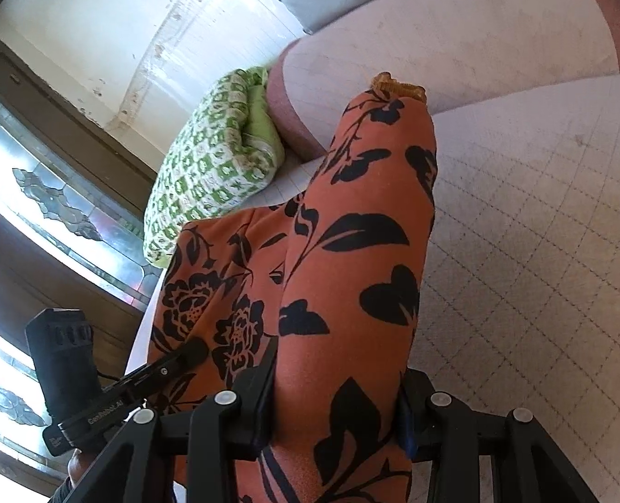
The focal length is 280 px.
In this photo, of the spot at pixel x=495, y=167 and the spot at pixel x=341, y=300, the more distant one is the spot at pixel x=495, y=167.
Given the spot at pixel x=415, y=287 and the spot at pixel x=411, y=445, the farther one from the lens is the spot at pixel x=415, y=287.
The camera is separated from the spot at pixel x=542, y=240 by 16.4cm.
